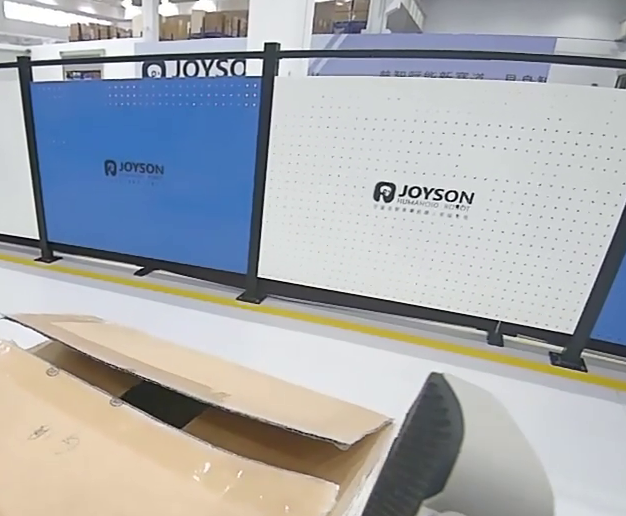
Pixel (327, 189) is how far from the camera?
Pixel (327, 189) sits 2.49 metres from the camera.

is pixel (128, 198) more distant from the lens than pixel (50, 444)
Yes

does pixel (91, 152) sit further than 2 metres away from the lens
Yes

